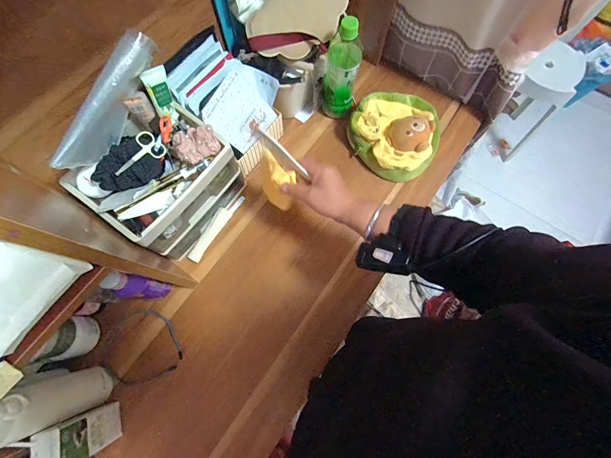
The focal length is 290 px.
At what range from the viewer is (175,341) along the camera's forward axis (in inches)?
20.65

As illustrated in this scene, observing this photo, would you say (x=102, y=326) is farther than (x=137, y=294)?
Yes

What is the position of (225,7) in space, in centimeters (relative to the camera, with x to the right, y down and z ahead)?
(-13.5, -37.5, 49.1)

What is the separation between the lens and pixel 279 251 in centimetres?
57.5

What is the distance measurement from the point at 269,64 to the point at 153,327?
0.546m

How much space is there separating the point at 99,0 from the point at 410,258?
50.7 centimetres

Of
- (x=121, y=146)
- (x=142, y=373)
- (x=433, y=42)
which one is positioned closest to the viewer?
(x=121, y=146)

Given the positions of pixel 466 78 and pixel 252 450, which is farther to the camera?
pixel 466 78

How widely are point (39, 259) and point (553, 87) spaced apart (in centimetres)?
150.8

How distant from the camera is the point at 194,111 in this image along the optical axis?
1.645ft

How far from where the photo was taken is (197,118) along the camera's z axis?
18.91 inches

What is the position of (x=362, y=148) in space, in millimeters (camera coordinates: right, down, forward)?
(120, -170, 611)

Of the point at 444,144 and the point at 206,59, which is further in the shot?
the point at 444,144

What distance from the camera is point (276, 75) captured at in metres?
0.577

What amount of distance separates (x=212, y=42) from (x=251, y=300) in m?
0.472

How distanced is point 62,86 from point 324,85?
44.4 cm

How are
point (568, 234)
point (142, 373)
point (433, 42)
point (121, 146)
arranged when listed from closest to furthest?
1. point (121, 146)
2. point (142, 373)
3. point (433, 42)
4. point (568, 234)

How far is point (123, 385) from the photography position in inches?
19.82

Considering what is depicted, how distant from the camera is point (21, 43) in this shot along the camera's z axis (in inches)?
13.07

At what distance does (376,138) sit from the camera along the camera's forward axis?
0.591 m

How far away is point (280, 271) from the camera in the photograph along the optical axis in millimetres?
567

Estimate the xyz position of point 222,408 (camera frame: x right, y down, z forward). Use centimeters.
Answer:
(-14.4, 31.2, 50.5)

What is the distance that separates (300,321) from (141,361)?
28.8 centimetres
